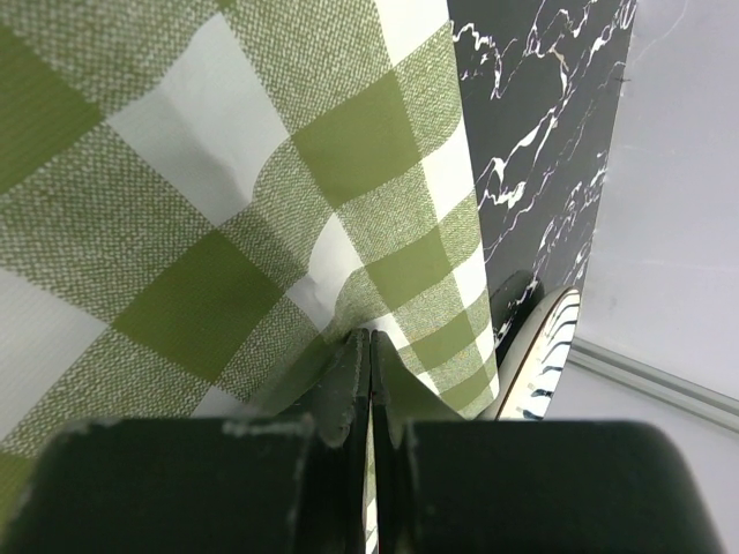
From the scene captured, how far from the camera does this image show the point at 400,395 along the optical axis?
0.092 meters

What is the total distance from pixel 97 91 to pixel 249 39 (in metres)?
0.027

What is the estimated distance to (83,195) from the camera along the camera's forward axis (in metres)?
0.066

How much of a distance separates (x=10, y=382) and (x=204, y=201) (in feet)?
0.135

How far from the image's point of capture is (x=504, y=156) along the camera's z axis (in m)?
0.203

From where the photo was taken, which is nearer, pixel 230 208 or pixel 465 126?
pixel 230 208

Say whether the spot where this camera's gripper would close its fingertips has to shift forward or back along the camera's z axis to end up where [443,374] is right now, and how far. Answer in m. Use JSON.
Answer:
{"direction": "forward", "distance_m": 0.046}

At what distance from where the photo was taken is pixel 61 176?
63 millimetres

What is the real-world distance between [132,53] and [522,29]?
0.521 feet

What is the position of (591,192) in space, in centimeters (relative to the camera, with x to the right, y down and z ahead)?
(18.7, -7.7, 38.5)

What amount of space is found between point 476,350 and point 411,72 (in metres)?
0.132

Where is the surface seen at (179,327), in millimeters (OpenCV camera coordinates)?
(-38, 9, 89)

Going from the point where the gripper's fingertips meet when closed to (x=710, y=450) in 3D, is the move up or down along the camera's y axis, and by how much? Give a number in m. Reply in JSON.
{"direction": "down", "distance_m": 0.169}

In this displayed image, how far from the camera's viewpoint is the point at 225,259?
9.2 cm

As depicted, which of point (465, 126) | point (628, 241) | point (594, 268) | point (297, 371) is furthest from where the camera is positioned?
point (594, 268)

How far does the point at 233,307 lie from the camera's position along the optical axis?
99 mm

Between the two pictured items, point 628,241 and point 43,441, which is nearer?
point 43,441

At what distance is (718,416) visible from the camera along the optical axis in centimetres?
51.0

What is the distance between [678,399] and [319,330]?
1.851 ft

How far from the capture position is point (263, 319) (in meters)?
0.108

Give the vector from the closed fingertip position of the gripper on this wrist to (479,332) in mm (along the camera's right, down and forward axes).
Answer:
(48, 3, 47)

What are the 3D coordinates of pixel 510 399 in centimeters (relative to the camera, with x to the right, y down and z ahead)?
(9.1, 7.9, 30.0)

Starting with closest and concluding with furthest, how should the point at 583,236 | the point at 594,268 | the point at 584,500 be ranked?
the point at 584,500, the point at 583,236, the point at 594,268

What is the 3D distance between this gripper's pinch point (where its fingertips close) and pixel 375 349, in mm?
24

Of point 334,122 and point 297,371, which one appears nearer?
point 334,122

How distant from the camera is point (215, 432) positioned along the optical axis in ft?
0.112

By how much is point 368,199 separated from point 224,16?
56 millimetres
